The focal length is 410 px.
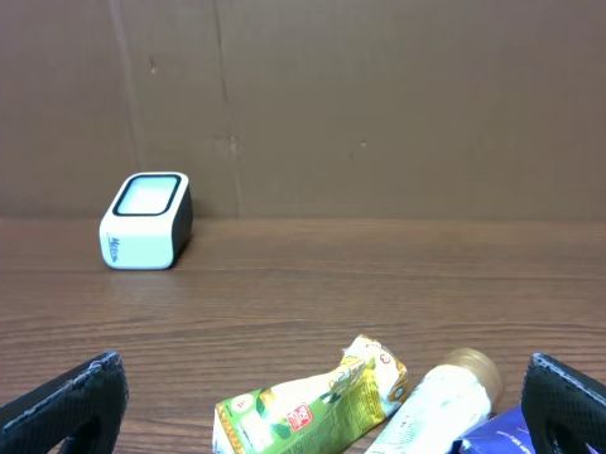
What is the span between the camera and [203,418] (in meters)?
0.311

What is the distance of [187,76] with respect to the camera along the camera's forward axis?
1.912 feet

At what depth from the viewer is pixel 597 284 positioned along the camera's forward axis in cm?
44.5

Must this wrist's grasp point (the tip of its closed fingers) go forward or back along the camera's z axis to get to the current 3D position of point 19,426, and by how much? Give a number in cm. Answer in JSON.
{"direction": "back", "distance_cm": 3.0}

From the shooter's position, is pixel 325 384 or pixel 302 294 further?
pixel 302 294

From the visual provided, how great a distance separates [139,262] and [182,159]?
0.195 meters

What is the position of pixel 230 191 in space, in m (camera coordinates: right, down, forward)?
(-0.113, -0.057, 0.649)

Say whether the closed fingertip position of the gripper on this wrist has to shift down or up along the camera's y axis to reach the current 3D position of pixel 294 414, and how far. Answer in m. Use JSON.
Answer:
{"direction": "down", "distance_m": 0.080}

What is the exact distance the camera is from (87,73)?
59.8cm

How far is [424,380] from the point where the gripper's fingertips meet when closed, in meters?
0.205

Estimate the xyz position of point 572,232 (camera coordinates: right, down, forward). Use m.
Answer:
(0.383, 0.008, 0.560)

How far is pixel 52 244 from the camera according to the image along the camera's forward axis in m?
0.594

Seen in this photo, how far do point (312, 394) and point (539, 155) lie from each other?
0.505m

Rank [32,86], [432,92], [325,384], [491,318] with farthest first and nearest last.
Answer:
[32,86]
[432,92]
[491,318]
[325,384]

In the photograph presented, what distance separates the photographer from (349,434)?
27.5 cm

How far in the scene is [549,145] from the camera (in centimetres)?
56.5

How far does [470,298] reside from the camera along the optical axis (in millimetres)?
431

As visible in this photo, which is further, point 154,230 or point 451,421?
point 154,230

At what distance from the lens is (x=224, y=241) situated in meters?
0.580

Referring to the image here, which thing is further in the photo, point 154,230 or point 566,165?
point 566,165

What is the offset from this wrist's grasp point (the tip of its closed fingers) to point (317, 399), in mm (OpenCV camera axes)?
(5, 74, 163)

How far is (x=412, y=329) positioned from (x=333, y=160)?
301mm

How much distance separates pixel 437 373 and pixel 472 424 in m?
0.041

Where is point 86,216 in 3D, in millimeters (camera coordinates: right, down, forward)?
(-356, -18, 689)

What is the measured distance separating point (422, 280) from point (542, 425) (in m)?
0.395

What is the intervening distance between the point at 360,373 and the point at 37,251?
1.651 ft

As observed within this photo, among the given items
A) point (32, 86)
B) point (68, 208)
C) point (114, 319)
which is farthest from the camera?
point (68, 208)
